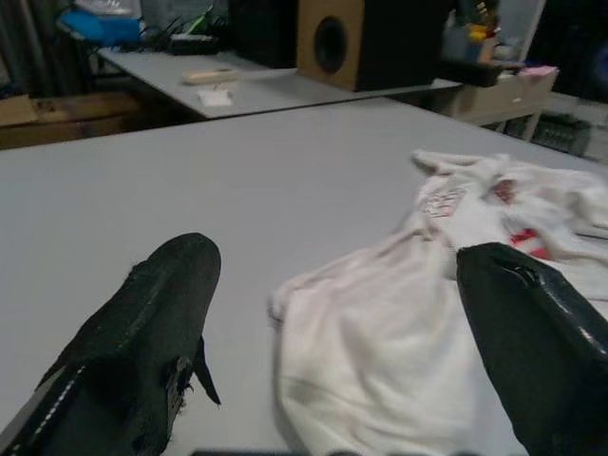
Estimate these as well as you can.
Q: Tell me the distance between the surface at column 523, row 312 and the surface at column 9, row 108.
A: About 51.9 inches
Q: Judging from the image, how far is the surface at column 532, row 249 from the surface at column 284, row 385?
A: About 9.1 inches
Q: Which is farther away in this picture, the surface at column 523, row 312 or the surface at column 532, row 249?
A: The surface at column 532, row 249
Q: which one closer to camera, the surface at column 130, row 316 or the surface at column 507, row 225?
A: The surface at column 130, row 316
